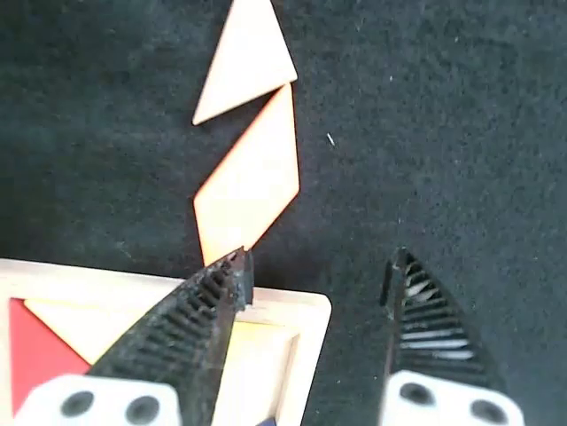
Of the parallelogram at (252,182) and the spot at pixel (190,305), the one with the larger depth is the parallelogram at (252,182).
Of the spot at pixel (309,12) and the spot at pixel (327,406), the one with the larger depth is the spot at pixel (327,406).
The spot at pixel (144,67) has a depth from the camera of 11.7 cm.
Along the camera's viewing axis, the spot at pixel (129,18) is 11.2 cm out.
